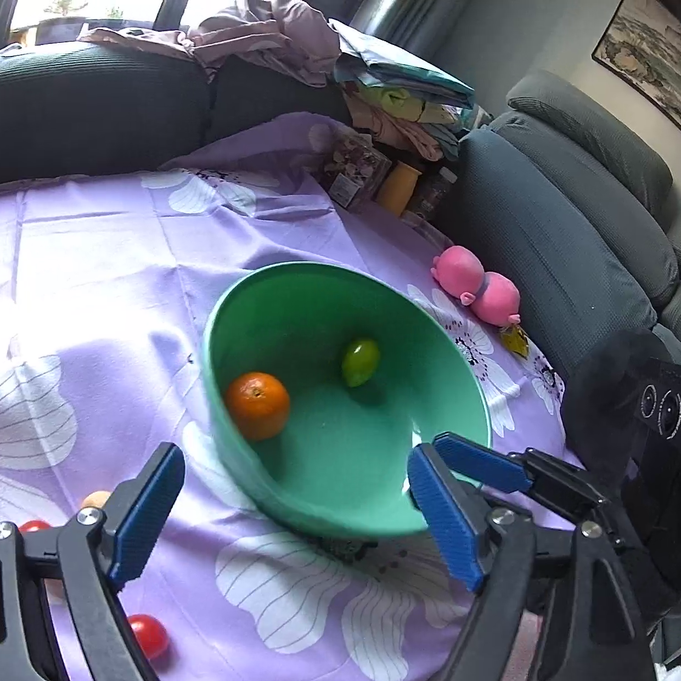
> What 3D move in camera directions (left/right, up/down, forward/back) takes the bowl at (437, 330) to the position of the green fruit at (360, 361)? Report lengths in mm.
68 mm left, 27 mm down, 1 mm forward
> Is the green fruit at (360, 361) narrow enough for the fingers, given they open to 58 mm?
yes
